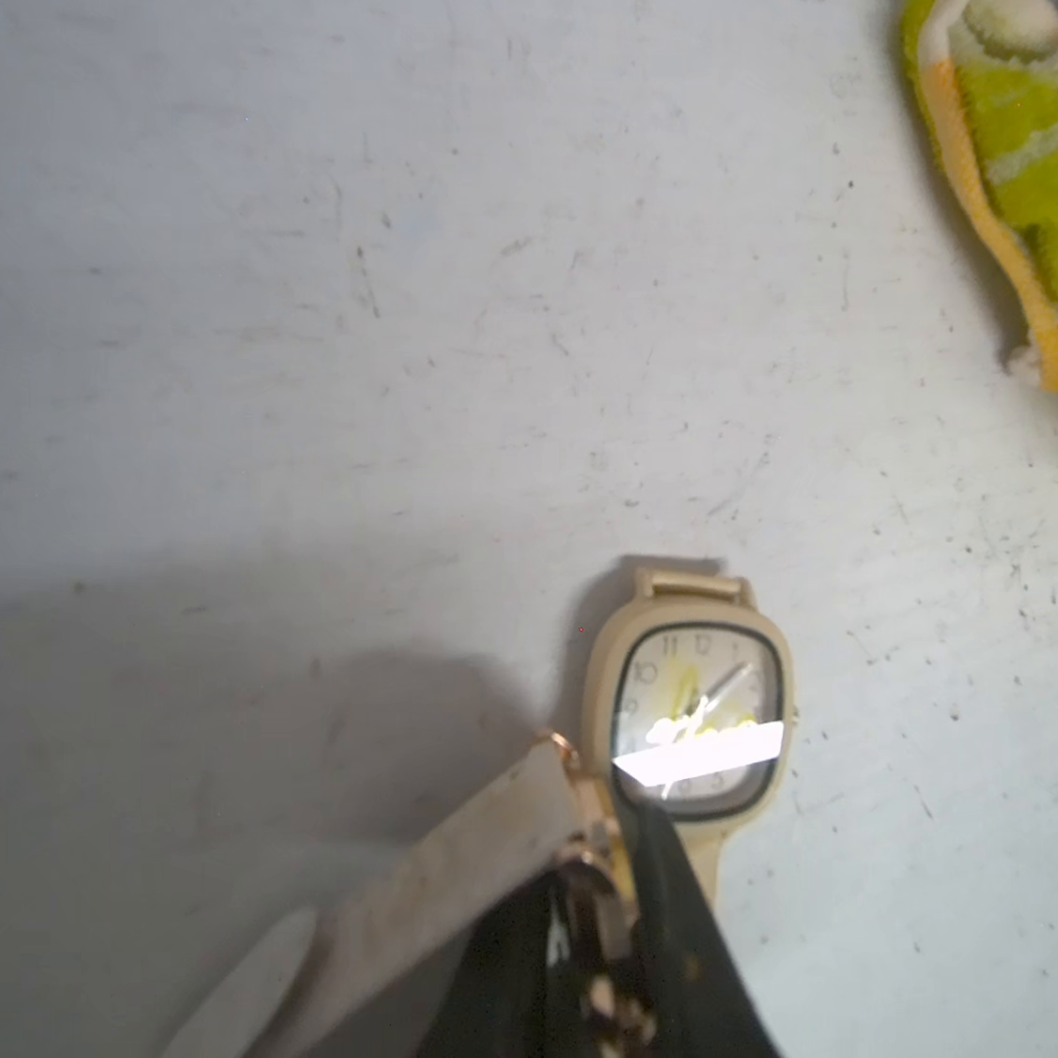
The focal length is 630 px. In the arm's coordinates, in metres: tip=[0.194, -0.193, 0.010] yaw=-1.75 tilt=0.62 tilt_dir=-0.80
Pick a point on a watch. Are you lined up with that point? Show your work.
Watch: pixel (692, 722)
Going straight down, the gripper lands at: (577, 825)
Offset right in the picture ≈ 0.015 m
Offset up in the picture ≈ 0.016 m
Picture right, in the arm's axes = (cos(yaw), sin(yaw)) = (cos(-1.75), sin(-1.75)) = (-0.178, -0.984)
Picture up, in the arm's axes = (-sin(yaw), cos(yaw)) = (0.984, -0.178)
Move = offset right × picture right + offset up × picture up = 0.015 × (-0.178, -0.984) + 0.016 × (0.984, -0.178) = (0.013, -0.018) m
Goal = tip + move = (0.194, -0.193) + (0.013, -0.018) = (0.207, -0.211) m
Distance to move = √(0.013² + (-0.018)²) = 0.022 m
Lined up (within 0.02 m)? 0.022 ≥ 0.02, so no
